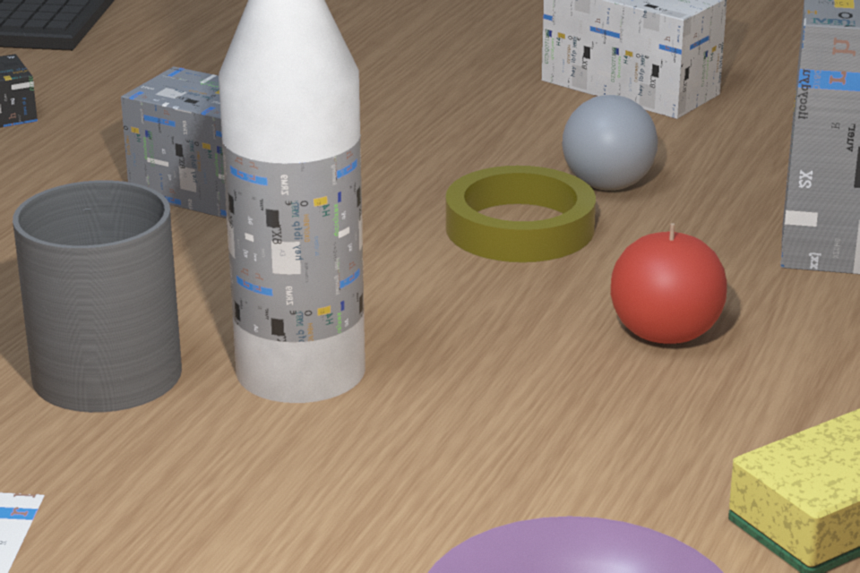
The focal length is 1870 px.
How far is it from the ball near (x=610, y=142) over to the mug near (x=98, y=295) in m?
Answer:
~0.41 m
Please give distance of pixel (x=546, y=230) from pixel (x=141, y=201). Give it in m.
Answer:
About 0.28 m.
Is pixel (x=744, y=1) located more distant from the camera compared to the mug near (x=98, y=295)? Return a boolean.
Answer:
true
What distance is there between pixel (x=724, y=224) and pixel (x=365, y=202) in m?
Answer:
The distance is about 0.25 m.
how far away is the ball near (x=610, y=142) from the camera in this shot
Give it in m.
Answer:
It's 1.28 m away.
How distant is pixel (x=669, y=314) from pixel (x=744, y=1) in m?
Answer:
roughly 0.65 m
